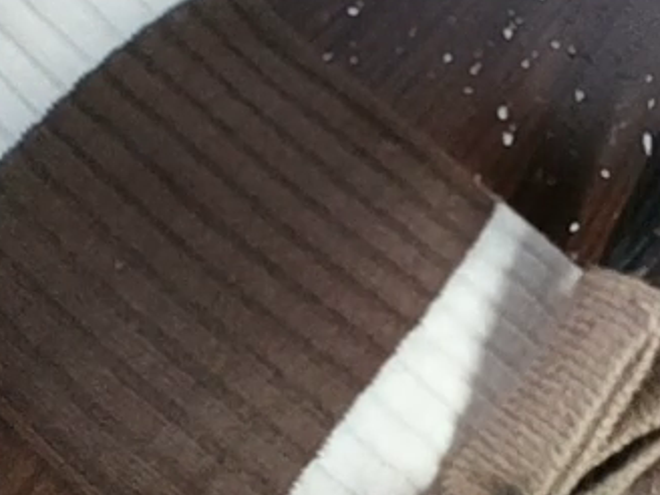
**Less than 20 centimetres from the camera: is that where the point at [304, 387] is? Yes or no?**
Yes.

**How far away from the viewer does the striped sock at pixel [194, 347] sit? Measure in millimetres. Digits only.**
98

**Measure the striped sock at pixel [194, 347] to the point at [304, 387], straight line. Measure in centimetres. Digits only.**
1.7

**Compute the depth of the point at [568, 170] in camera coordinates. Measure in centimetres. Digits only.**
13.4

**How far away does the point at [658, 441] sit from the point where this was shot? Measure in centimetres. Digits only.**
9.1

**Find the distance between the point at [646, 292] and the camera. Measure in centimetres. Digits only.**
9.3

